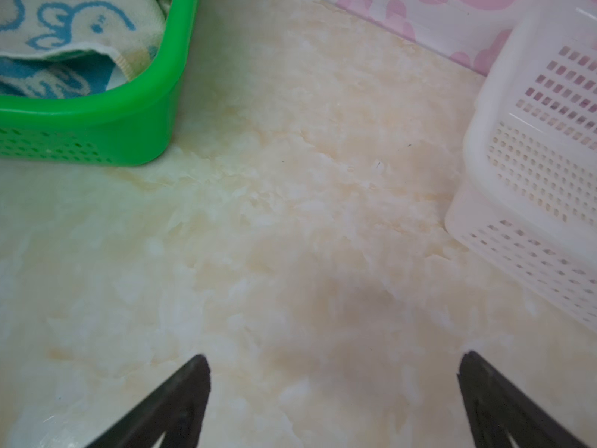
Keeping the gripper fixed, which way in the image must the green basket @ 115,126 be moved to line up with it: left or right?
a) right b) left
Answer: a
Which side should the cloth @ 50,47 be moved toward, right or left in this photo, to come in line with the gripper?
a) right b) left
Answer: a
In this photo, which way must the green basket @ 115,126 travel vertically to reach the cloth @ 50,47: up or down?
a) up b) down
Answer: a
